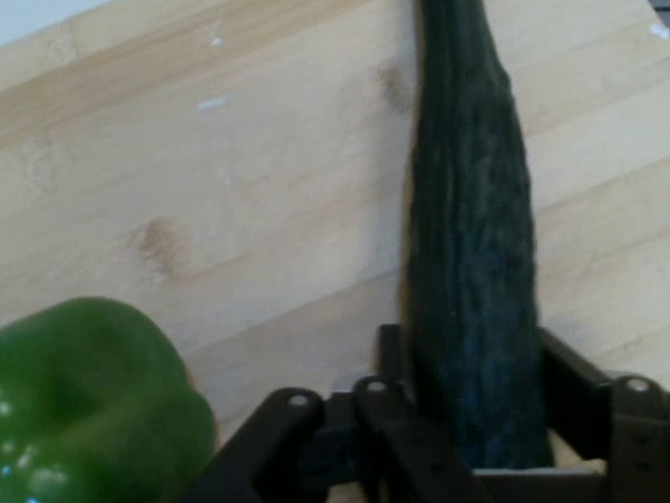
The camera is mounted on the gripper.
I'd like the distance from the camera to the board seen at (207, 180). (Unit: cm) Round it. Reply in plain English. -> I'd estimate 23 centimetres.
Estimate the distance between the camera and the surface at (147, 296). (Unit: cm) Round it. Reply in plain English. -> The depth is 22 centimetres.
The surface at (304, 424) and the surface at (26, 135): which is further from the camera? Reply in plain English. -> Probably the surface at (26, 135).
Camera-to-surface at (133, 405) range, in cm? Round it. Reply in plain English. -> I'd say 16 centimetres.
